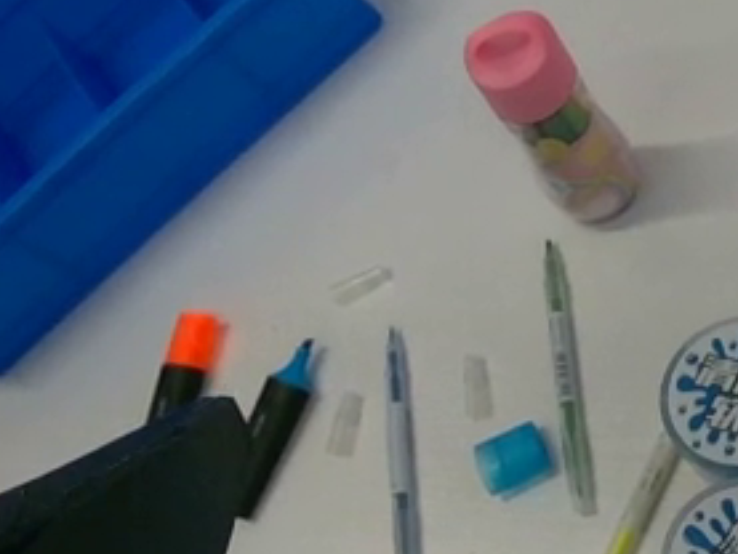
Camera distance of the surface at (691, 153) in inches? 20.3 inches
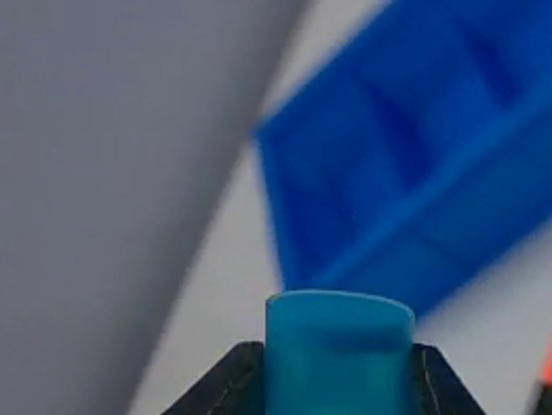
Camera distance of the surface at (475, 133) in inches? 22.6 inches
